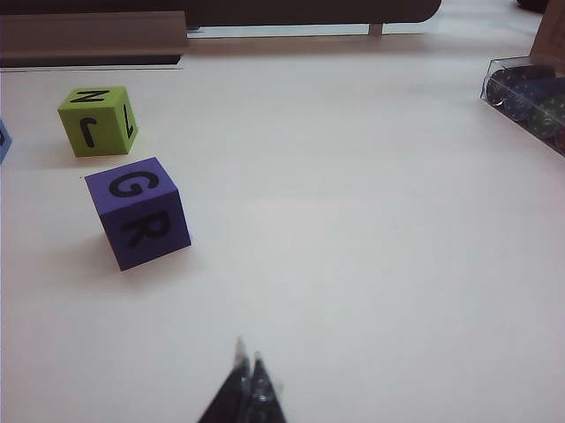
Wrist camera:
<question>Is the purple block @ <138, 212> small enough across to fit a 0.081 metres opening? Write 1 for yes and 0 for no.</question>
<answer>1</answer>
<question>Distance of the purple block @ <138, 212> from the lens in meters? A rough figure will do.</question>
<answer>around 0.25 metres</answer>
